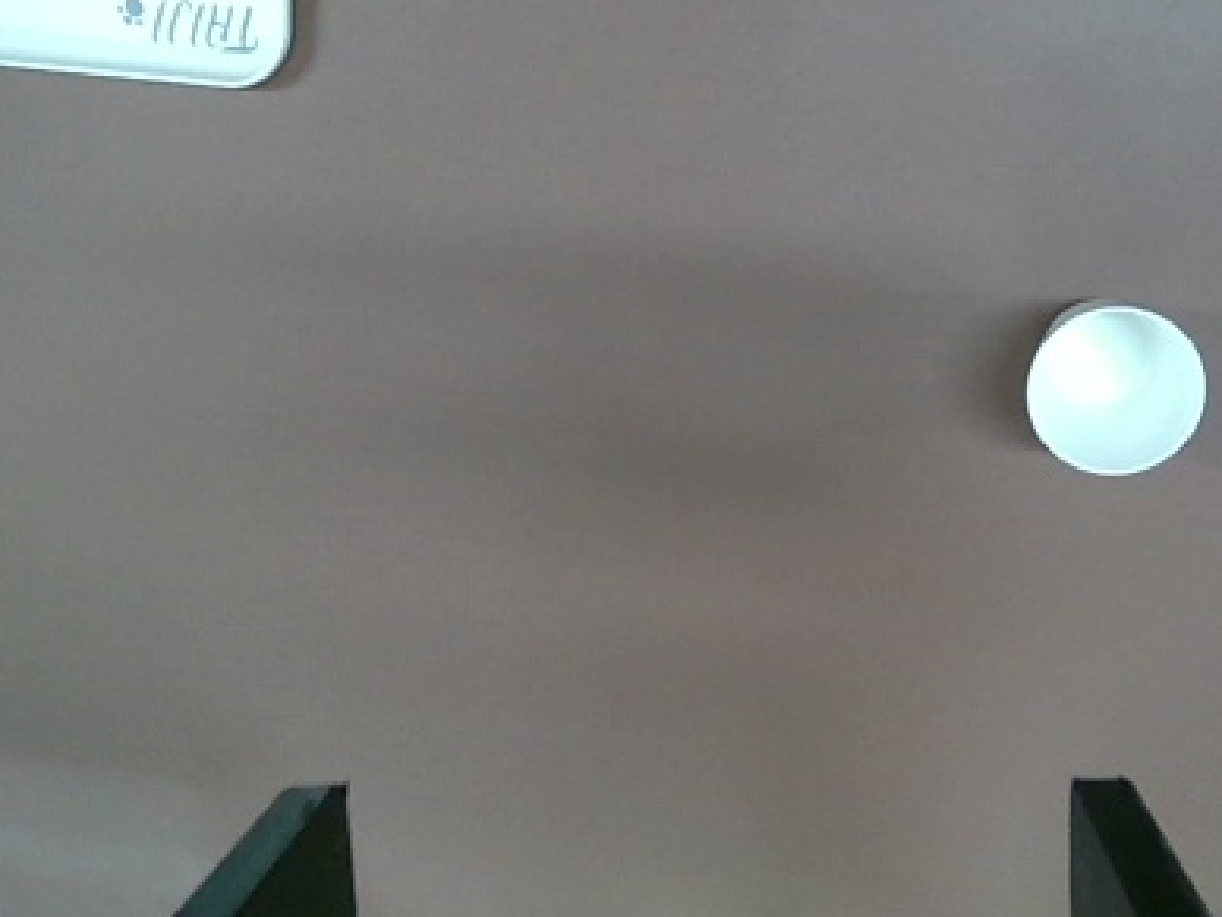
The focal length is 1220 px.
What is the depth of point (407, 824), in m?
0.745
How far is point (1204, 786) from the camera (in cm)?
65.5
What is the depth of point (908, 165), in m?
0.610
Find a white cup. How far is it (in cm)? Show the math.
Location: (1116, 376)
Endpoints: (1028, 389), (1204, 389)
Size in pixels = 1204 - 1028 = 176 px
Real size ≈ 7.8 cm
Distance = focal length · real size / size in pixels = 1220 · 7.8 / 176 = 54.1 cm
